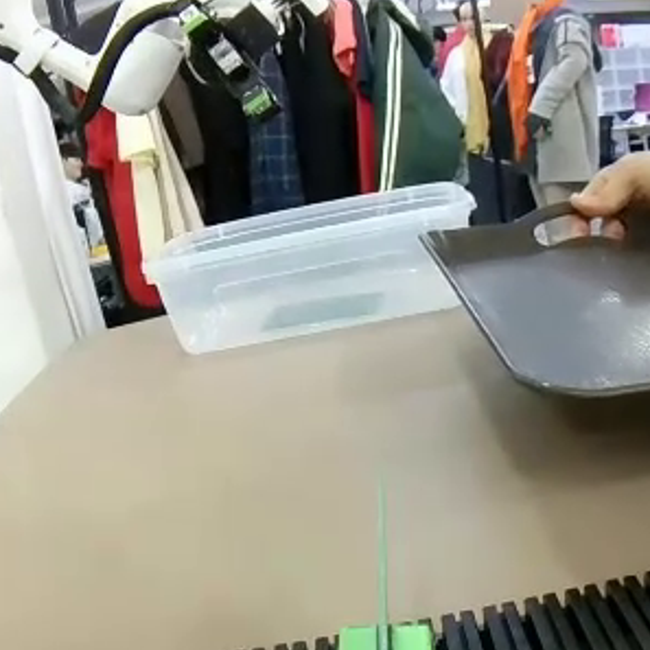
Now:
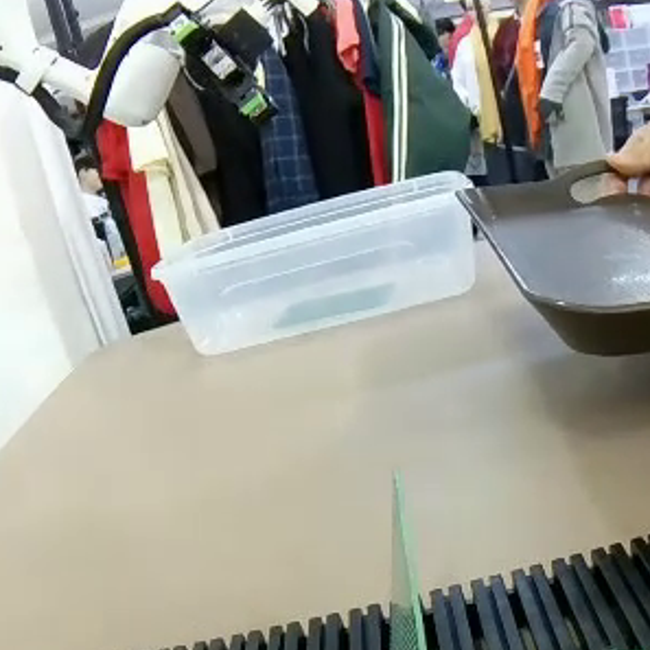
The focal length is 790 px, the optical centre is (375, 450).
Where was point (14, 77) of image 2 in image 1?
[12, 57]
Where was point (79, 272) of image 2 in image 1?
[58, 259]
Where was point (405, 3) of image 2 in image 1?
[404, 9]
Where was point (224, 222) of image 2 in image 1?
[208, 218]
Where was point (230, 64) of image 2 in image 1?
[237, 59]
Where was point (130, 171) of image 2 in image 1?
[116, 160]
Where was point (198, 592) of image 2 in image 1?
[190, 600]
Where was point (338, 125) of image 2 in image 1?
[328, 128]
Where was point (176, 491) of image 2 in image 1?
[164, 493]
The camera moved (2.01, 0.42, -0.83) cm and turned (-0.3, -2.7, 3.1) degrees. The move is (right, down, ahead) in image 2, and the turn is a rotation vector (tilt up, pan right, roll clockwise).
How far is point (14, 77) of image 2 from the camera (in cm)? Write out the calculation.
Match in image 1: (12, 57)
Lens distortion: too large to triangulate
Depth ≈ 80.8 cm
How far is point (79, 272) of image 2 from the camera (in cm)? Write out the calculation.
Match in image 1: (58, 259)
Lens distortion: too large to triangulate
Depth ≈ 206.5 cm
